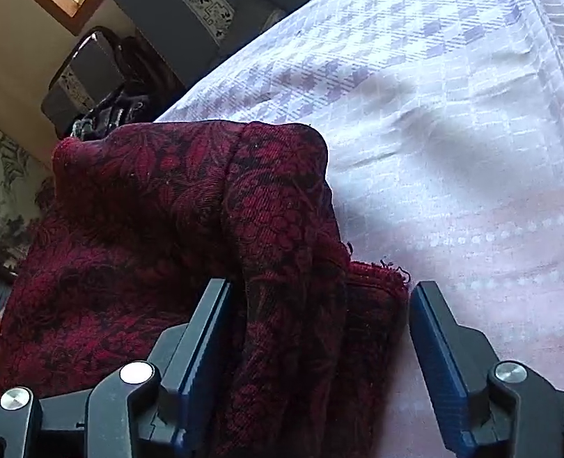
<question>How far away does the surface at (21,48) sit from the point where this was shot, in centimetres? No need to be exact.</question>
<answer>Close to 159 centimetres.</answer>
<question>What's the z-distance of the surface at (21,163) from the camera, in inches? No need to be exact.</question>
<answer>Maybe 76 inches.</answer>
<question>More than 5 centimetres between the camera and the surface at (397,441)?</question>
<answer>yes</answer>
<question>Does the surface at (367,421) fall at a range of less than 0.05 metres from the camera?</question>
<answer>no</answer>
